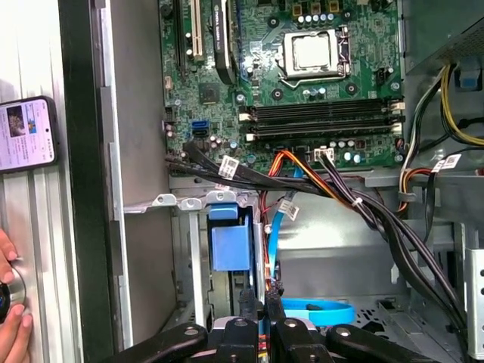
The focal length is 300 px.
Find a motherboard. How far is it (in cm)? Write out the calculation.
Position in the image: (302, 76)
Edge pixels: (164, 85), (401, 85)
Size in the image = 401 − 164 = 237 px
Real size ≈ 24.1 cm
Distance = focal length × real size ÷ size in the image = 300 × 24.1 ÷ 237 = 30.5 cm
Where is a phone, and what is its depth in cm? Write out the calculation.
Position in the image: (26, 132)
Edge pixels: (29, 98), (29, 168)
Size in the image = 168 − 98 = 70 px
Real size ≈ 7.9 cm
Distance = focal length × real size ÷ size in the image = 300 × 7.9 ÷ 70 = 33.9 cm
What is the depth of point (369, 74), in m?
0.300
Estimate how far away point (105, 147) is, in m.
0.166
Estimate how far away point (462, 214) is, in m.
0.216
